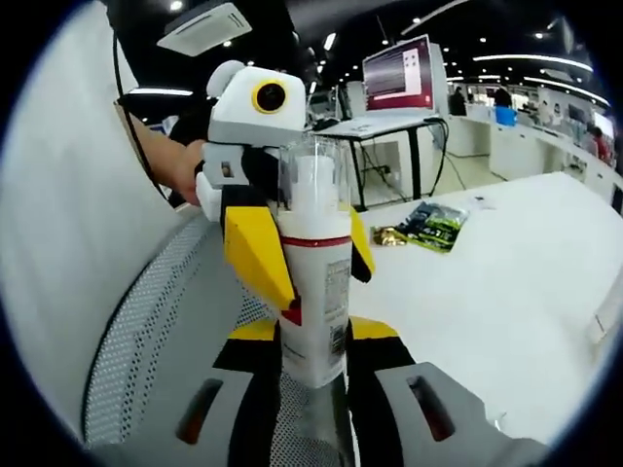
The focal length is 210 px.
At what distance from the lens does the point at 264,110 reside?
128 millimetres

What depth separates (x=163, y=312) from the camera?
4.52 inches

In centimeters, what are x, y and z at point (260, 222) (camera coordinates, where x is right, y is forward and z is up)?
(-2.2, 8.3, 0.3)

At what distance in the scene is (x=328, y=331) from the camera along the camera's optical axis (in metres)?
0.084

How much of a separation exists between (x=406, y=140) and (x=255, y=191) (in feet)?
6.353

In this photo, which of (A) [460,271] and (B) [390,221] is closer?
(A) [460,271]

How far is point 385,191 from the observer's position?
6.661ft

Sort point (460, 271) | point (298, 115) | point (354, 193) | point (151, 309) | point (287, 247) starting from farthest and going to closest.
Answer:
point (354, 193) > point (460, 271) > point (298, 115) > point (151, 309) > point (287, 247)

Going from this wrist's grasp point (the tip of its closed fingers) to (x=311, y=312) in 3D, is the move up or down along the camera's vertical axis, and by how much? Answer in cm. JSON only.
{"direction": "up", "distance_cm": 2.1}

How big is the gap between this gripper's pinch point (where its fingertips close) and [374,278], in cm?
16.3

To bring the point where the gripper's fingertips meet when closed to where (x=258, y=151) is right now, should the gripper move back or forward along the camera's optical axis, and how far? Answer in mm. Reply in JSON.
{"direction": "forward", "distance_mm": 20}

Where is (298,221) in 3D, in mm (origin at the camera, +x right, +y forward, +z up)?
(-6, 77, 3)

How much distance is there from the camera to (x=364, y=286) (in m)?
0.266

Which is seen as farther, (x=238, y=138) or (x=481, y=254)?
(x=481, y=254)

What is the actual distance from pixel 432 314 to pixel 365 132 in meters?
0.343

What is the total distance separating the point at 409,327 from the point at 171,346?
231 millimetres

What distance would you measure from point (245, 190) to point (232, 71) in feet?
0.378

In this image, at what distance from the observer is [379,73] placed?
51.9 cm

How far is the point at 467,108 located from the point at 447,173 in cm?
126.4

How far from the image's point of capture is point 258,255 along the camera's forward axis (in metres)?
0.073

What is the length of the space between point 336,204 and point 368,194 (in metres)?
2.105

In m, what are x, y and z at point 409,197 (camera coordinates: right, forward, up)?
(0.974, 1.914, 0.331)

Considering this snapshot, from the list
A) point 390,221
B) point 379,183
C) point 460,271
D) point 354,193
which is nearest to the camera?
point 460,271

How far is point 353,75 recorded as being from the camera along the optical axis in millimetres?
4080

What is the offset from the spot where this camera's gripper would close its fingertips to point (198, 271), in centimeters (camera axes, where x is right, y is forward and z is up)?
(-11.4, 3.2, 1.8)

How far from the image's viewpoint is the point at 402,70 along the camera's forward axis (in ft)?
1.377
